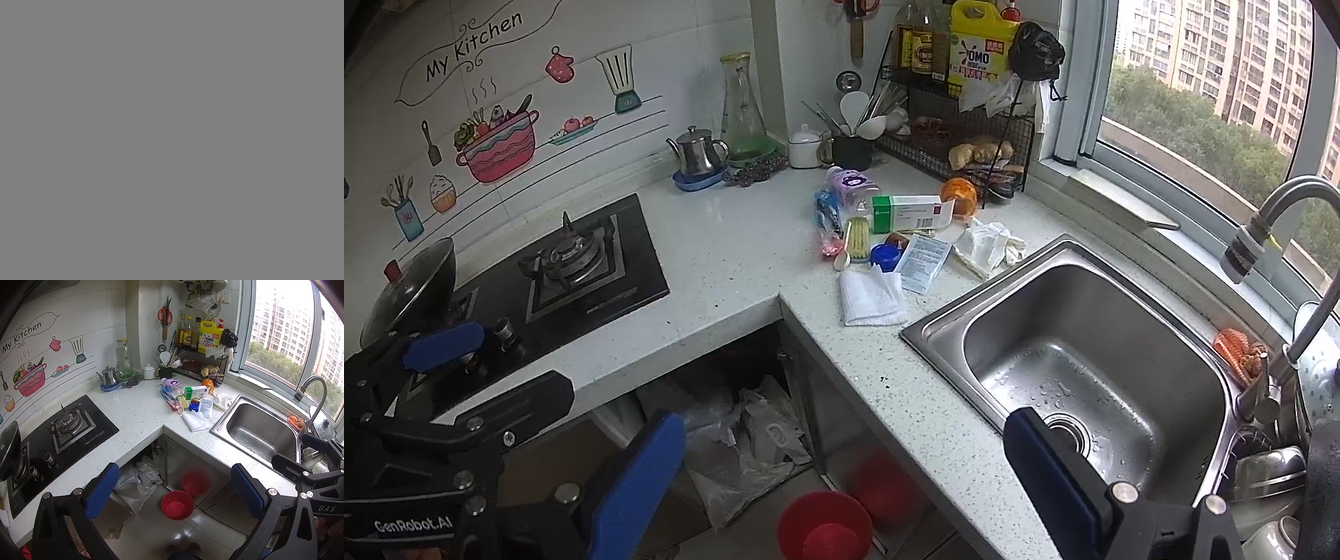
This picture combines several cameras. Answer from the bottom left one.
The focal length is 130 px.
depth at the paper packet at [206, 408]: 54.8 centimetres.
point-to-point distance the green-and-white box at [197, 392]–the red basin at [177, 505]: 84.0 centimetres.
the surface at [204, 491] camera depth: 61.7 centimetres.
